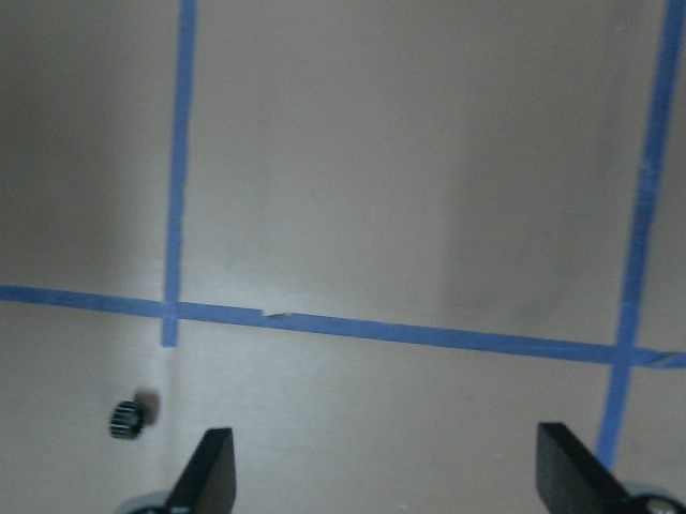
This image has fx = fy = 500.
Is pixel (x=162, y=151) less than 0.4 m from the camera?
yep
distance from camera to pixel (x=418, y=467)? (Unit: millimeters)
~276 mm
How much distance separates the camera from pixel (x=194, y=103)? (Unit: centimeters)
~27.2 cm
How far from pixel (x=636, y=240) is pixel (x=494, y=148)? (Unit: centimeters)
~8.3 cm
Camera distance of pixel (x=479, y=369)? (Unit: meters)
~0.265 m
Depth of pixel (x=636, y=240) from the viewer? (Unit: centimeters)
~24.6 cm
